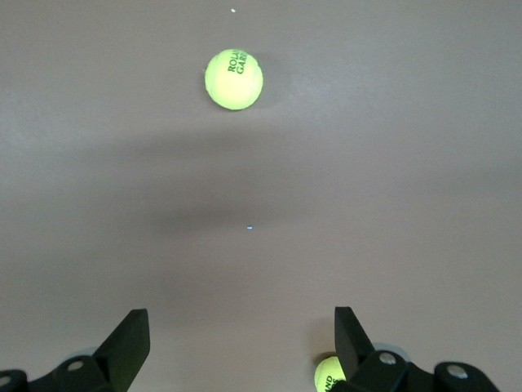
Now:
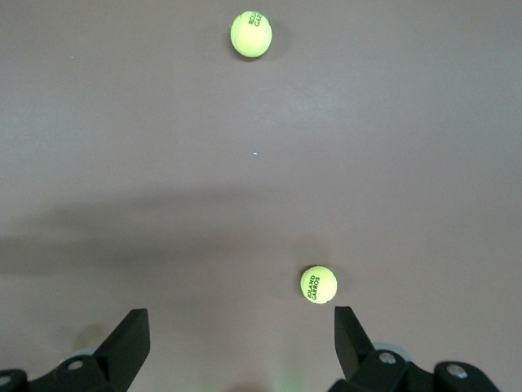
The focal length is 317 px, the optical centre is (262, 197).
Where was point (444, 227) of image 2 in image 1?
[495, 302]
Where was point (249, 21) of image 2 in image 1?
[230, 67]
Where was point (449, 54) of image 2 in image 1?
[509, 84]
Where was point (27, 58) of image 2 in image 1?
out of view
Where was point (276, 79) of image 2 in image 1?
[273, 132]
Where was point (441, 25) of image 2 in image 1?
[500, 45]
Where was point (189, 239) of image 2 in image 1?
[175, 330]
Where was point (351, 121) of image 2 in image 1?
[375, 180]
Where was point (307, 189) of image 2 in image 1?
[319, 266]
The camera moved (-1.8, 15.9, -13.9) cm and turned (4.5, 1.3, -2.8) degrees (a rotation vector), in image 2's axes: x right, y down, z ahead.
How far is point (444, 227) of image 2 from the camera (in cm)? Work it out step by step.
Same point in image 1: (495, 302)
Lens distortion: small
Without the rotation = (495, 302) rotated by (-4.5, -1.3, 2.8) degrees = (485, 340)
Disparity in y = 340 - 227 = 113 px
Pixels from centre = 340 - 197 = 143 px
Depth = (focal length * move down - pixels from centre * move ahead) / disparity = (317 * 15.9 - 143 * (-13.9)) / 113 = (5040.3 - (-1987.7)) / 113 = 7028 / 113 = 62.2 cm
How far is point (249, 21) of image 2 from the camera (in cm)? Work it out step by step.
Same point in image 1: (230, 67)
Lens distortion: small
Without the rotation = (230, 67) rotated by (-4.5, -1.3, 2.8) degrees = (229, 93)
Disparity in y = 93 - 21 = 72 px
Pixels from centre = 93 - 197 = -104 px
Depth = (focal length * move down - pixels from centre * move ahead) / disparity = (317 * 15.9 - (-104) * (-13.9)) / 72 = (5040.3 - 1445.6) / 72 = 3594.7 / 72 = 49.9 cm
